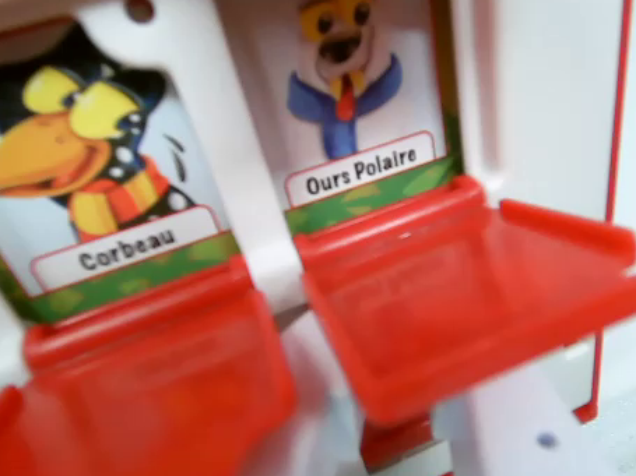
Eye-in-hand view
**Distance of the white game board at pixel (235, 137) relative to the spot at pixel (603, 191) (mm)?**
52mm

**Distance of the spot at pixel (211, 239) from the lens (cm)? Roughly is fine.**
6cm

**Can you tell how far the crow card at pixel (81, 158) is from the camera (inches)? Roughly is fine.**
2in

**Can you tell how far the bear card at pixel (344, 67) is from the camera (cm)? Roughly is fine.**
6cm

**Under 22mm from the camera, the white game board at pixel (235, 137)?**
no

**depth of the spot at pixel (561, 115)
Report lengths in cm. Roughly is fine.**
6cm

